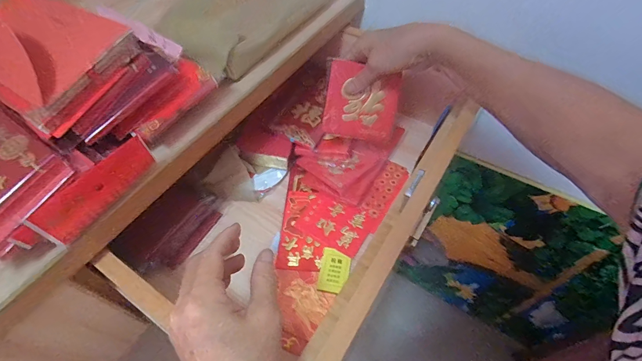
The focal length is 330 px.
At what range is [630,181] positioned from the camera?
0.902 feet

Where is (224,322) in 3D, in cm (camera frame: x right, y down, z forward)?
(-6.2, 9.2, 21.3)

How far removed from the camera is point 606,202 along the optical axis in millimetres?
293

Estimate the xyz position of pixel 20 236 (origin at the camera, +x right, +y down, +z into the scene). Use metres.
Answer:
(-0.217, 0.040, 0.238)

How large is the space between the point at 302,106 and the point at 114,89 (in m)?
0.29

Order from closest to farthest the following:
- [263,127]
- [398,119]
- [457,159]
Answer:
[263,127]
[398,119]
[457,159]

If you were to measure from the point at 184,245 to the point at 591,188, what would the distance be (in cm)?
44.9

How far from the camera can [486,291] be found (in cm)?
85.8

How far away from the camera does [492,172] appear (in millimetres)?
604

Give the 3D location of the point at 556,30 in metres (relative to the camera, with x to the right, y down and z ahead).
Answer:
(0.263, -0.167, 0.368)

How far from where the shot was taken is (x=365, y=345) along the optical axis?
1139 millimetres

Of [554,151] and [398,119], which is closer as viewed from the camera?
[554,151]

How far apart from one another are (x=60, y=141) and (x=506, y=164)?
62.0 cm

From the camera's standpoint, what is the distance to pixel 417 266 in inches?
38.99

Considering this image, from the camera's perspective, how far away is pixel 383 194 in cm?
46.5

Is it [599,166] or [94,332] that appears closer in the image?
[599,166]

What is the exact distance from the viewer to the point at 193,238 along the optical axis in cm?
43.6

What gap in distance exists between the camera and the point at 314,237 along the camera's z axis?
429 millimetres

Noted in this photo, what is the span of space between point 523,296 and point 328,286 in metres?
0.63

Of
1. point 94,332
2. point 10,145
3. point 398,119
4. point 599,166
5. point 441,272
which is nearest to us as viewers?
point 10,145

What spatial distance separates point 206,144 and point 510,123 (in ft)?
1.04

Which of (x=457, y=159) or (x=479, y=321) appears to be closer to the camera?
(x=457, y=159)

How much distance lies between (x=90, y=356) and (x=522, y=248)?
0.74 meters
